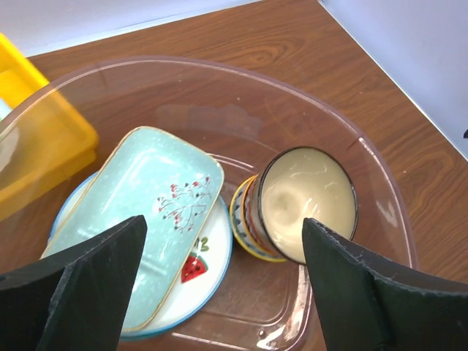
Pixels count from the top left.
Q: Please report the left/right offset of the white plate near (189, 296) from the gripper.
Options: 2 inches to the right | 2 inches to the left
A: 2 inches to the left
Q: Tell me the distance from the camera to the white plate near (189, 296).
Options: 9 inches | 18 inches | 13 inches
A: 13 inches
